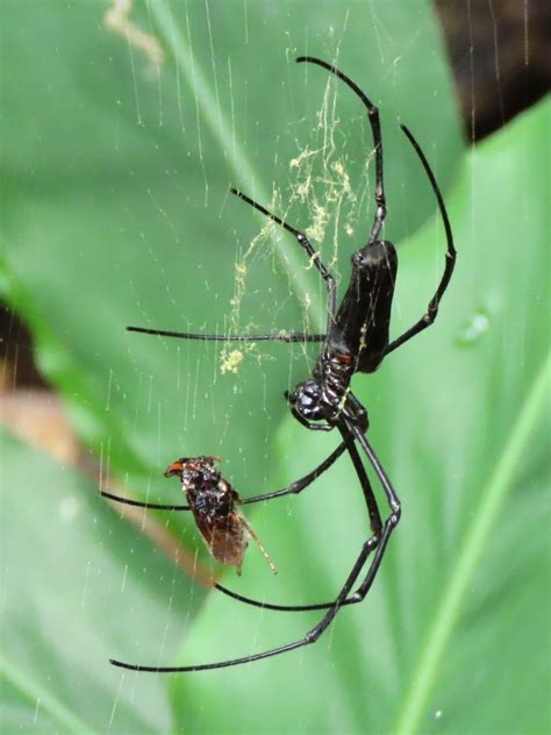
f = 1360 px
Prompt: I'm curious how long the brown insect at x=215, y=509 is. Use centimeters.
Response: around 2.7 cm

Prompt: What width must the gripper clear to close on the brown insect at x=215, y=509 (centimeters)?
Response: around 0.9 cm

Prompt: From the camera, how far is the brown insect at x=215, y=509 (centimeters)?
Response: around 24.7 cm

